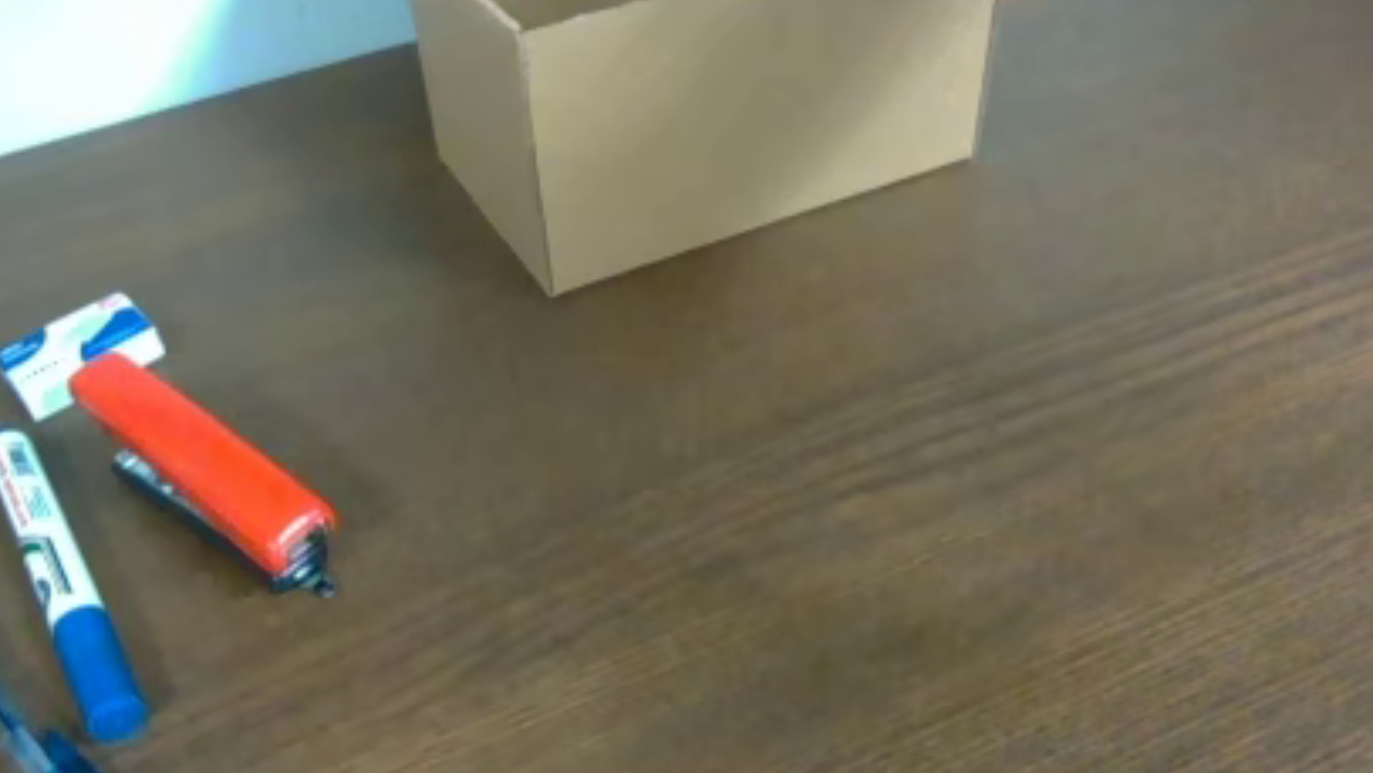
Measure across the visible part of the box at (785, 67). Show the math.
Real span ≈ 22.1 cm
Edges: (423, 67), (986, 67)
Span in pixels = 986 − 423 = 563 px
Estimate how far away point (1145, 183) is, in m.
0.427
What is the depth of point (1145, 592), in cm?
28.5
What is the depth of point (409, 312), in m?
0.414
